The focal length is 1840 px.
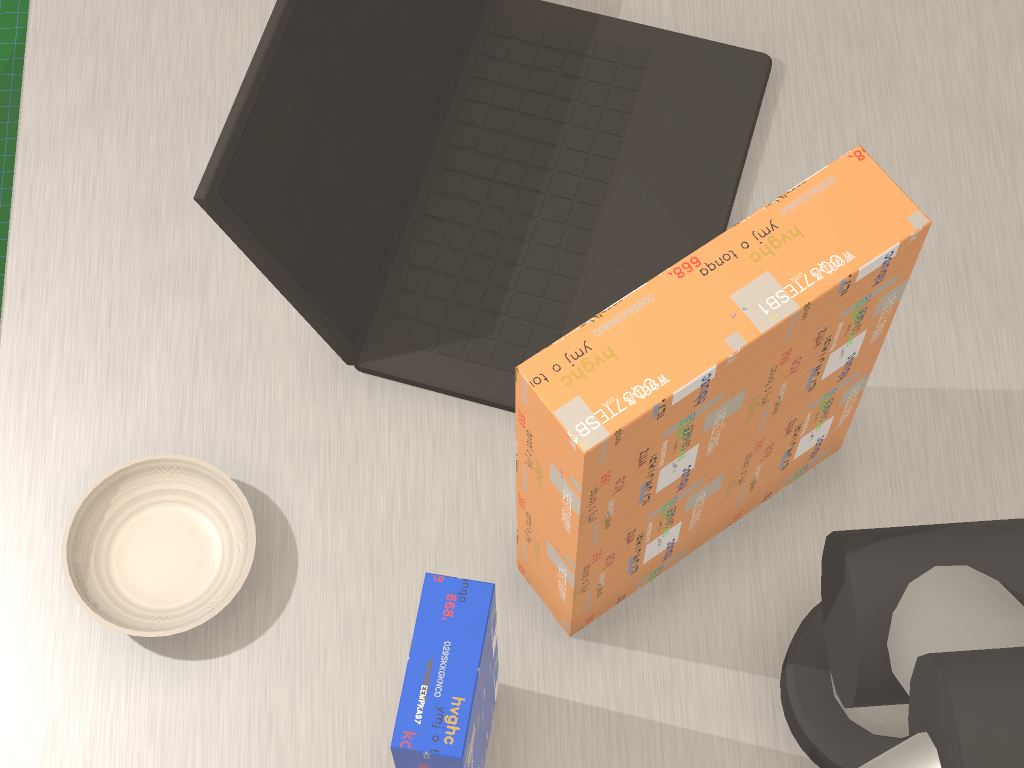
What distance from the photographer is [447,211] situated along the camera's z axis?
1.218 meters

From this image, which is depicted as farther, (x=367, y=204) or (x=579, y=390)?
(x=367, y=204)

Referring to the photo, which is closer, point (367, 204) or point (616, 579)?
point (616, 579)

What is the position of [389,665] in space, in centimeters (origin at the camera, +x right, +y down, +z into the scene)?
(-7.3, 16.9, 110.1)

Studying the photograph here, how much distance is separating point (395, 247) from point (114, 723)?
1.153ft

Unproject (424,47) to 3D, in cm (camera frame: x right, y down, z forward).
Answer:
(-5.8, -22.3, 121.9)

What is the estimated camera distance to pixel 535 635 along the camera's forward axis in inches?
43.65

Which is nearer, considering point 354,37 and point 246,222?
point 246,222

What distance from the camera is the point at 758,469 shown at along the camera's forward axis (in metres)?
1.071

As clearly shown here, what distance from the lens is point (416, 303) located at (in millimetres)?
1190

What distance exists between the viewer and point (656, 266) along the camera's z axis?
3.941 feet

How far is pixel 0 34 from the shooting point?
2368 mm

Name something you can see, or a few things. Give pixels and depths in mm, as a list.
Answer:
- bowl (158, 545): 1130 mm

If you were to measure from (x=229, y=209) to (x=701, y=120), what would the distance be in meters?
0.362

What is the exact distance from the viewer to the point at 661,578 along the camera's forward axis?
1.124m

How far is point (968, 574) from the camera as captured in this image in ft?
2.951

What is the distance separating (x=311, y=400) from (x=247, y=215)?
15.9 cm

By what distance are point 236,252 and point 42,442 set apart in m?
0.178
